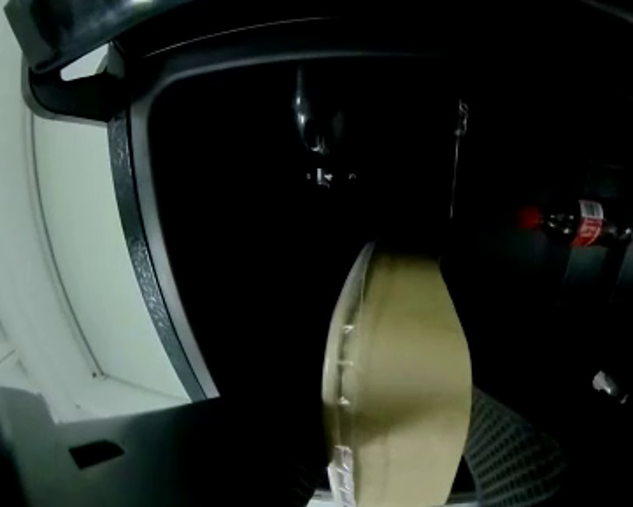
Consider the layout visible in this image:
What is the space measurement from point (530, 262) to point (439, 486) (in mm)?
410

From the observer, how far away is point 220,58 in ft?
0.304

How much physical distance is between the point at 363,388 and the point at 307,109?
12.6cm

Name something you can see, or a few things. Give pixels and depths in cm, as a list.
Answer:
- container (398,379): 7.7 cm
- red-labelled bottle (584,225): 18.7 cm

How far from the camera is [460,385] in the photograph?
0.072 meters

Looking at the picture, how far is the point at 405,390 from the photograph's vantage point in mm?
76

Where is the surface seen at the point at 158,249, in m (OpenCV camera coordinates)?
(-0.083, -0.002, 0.138)

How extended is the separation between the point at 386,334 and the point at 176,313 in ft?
0.405

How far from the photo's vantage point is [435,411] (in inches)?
2.81

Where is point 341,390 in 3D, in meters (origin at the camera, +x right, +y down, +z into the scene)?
(0.006, 0.044, 0.080)

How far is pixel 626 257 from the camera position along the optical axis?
0.901 feet

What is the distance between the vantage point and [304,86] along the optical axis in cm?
11.9

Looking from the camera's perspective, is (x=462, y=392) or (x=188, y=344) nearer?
(x=462, y=392)

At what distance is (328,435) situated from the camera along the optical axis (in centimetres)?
8.1

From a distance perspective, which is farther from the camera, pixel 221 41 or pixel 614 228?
pixel 614 228

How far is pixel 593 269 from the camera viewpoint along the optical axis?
0.306 metres

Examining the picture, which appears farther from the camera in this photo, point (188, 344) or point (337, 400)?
point (188, 344)

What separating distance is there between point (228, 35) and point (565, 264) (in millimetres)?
520
